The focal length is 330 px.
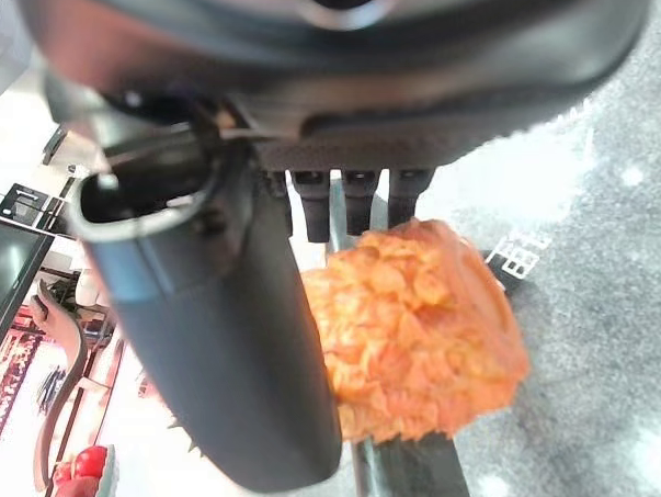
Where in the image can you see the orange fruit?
[418, 328]

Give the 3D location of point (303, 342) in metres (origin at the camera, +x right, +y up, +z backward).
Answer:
(-0.005, -0.019, -0.066)

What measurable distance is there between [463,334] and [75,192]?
4.23 inches

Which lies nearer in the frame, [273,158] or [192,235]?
[192,235]

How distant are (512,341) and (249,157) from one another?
11.5cm

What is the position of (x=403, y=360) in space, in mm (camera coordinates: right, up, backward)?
(23, -35, -101)

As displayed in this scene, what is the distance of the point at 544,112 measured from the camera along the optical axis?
2.09 inches

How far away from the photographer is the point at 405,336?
4.01 inches

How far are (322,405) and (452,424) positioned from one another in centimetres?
5.5

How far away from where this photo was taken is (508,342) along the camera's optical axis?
118 mm

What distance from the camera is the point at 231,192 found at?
4.9 cm

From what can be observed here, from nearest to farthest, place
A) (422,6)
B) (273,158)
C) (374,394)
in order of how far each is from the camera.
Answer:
(422,6), (273,158), (374,394)

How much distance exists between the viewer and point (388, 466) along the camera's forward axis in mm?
102

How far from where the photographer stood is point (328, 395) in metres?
0.08

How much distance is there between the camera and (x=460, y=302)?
0.11m

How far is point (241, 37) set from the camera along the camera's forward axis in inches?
1.63

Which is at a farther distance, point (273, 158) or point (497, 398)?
point (497, 398)

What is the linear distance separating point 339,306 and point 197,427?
0.180 ft
